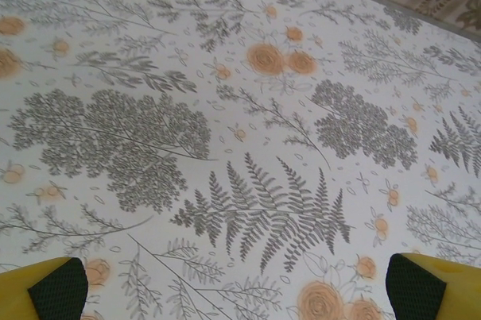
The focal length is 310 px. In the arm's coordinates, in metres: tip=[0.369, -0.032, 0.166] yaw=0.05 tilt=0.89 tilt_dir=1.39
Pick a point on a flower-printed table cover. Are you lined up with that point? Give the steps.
Flower-printed table cover: pixel (230, 136)
Where the gripper would land if it went straight down: (178, 282)
Offset right in the picture ≈ 0.041 m
Offset up in the picture ≈ 0.123 m
Picture right, in the arm's axes = (cos(yaw), sin(yaw)) = (cos(0.05), sin(0.05)) = (0.999, 0.050)
Picture up, in the arm's axes = (-sin(yaw), cos(yaw)) = (-0.050, 0.999)
Move = offset right × picture right + offset up × picture up = 0.041 × (0.999, 0.050) + 0.123 × (-0.050, 0.999) = (0.035, 0.125) m
New position = tip + move = (0.369, -0.032) + (0.035, 0.125) = (0.404, 0.093) m
Distance to move = √(0.035² + 0.125²) = 0.130 m
Lined up (within 0.02 m)? 0.130 ≥ 0.02, so no
